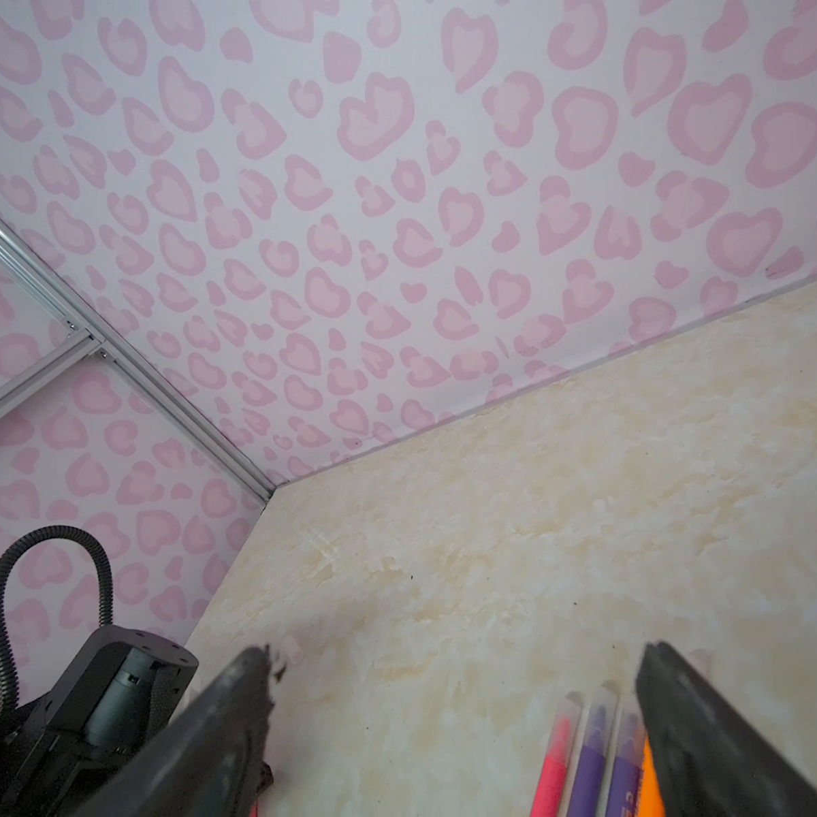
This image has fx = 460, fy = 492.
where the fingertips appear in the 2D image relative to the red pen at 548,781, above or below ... Above.
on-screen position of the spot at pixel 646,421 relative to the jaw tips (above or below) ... Above.
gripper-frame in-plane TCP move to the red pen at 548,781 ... Right: 6.5cm; down: 24.8cm.
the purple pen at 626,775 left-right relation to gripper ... Right.
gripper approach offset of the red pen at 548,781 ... 10.2cm.
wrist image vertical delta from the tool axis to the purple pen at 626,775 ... Down: 22.1cm.
